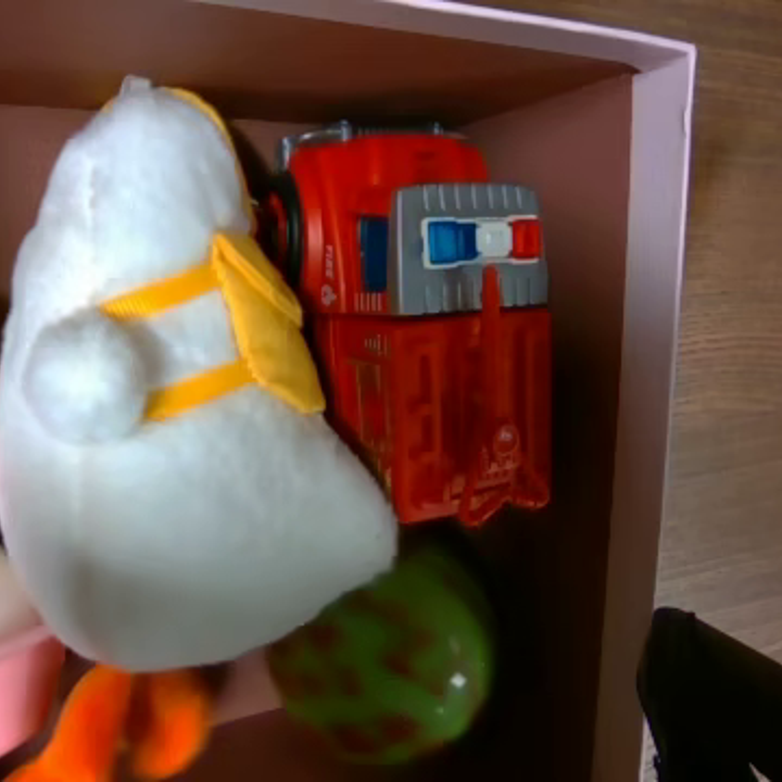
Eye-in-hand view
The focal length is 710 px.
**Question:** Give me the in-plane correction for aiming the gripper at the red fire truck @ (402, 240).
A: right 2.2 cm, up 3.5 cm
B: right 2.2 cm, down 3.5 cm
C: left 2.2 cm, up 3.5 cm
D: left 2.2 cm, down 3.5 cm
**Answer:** A

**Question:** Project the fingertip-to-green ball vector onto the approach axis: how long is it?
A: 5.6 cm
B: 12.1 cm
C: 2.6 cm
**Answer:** A

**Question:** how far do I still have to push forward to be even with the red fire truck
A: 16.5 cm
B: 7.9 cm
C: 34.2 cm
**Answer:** B

